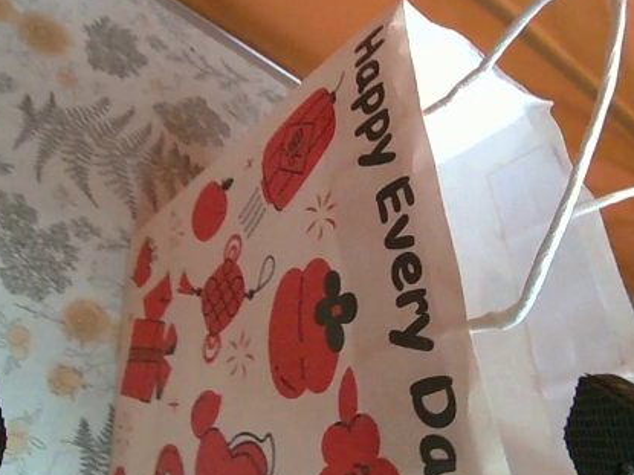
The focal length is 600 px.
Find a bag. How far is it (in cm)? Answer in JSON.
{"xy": [315, 414], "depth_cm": 22.1}
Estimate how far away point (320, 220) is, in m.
0.25
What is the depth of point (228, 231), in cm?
31.0
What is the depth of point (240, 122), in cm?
55.4
